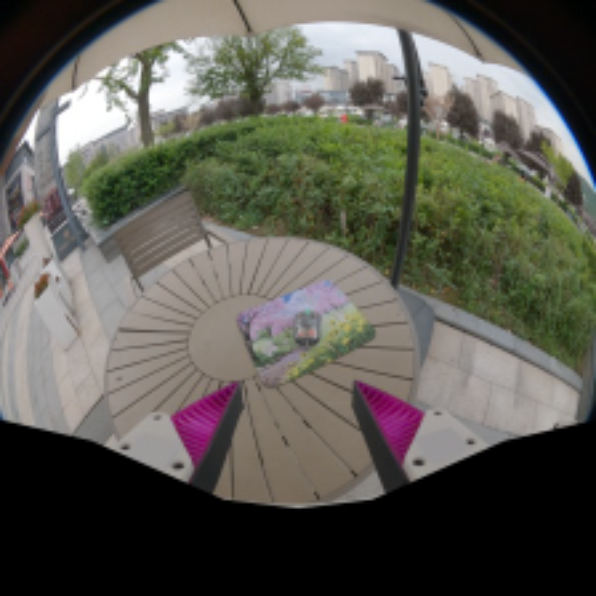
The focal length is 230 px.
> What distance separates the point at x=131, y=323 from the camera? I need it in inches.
22.5 inches
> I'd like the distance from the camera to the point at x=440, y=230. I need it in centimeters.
142.7 centimeters
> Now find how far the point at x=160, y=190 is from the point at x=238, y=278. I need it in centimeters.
334.0 centimeters
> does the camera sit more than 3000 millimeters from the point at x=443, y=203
No
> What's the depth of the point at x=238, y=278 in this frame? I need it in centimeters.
67.4 centimeters
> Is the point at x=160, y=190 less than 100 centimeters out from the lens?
No
